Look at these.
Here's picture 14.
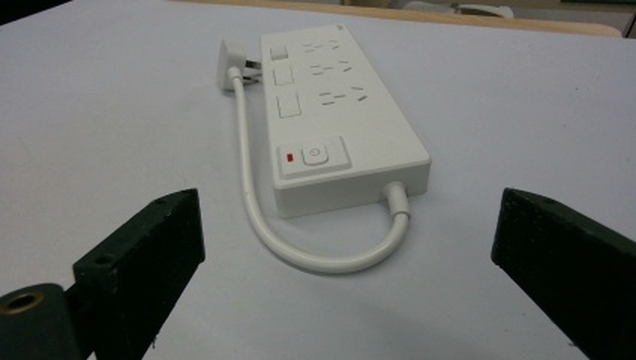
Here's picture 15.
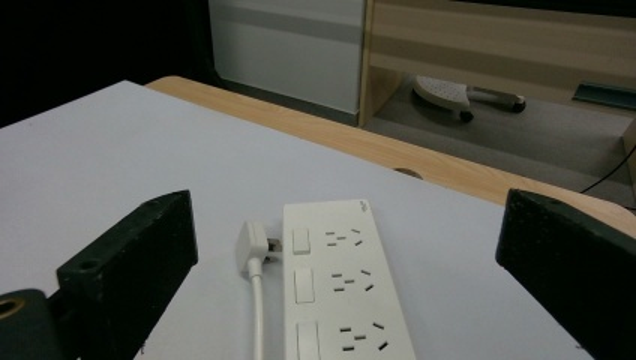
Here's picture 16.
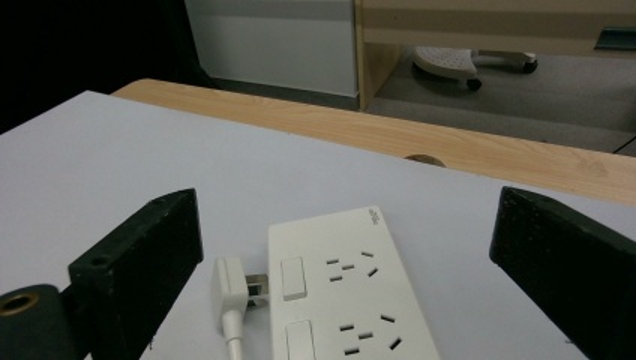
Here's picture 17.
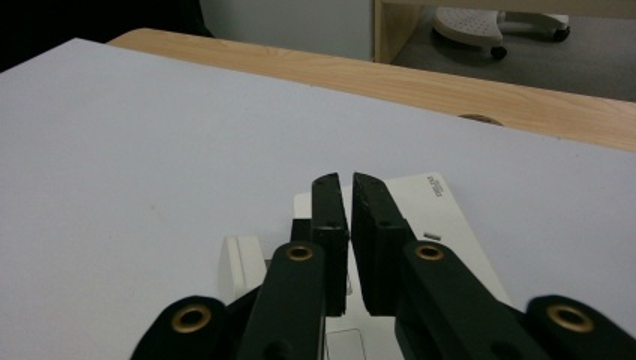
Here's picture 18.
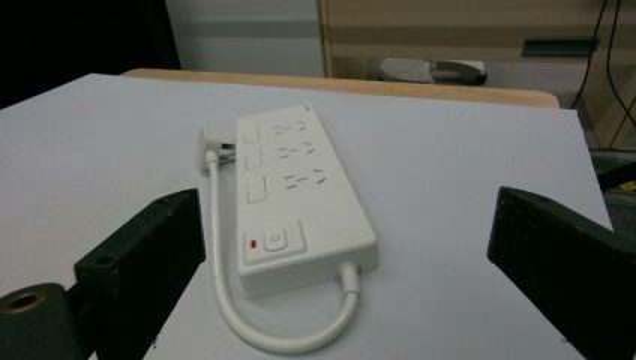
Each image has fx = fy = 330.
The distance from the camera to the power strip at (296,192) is 9.5 inches.
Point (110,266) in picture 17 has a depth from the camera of 7.6 inches.
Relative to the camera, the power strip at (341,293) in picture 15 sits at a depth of 9.7 inches.
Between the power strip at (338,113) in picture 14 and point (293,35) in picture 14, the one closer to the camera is the power strip at (338,113) in picture 14.
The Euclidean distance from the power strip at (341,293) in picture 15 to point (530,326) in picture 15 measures 5.9 inches.
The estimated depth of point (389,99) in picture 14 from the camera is 8.6 inches.
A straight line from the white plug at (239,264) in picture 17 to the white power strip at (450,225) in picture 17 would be 4.0 inches long.
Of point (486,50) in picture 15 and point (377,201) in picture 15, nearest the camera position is point (377,201) in picture 15.
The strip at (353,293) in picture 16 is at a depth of 7.6 inches.
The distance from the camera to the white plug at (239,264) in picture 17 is 5.7 inches.
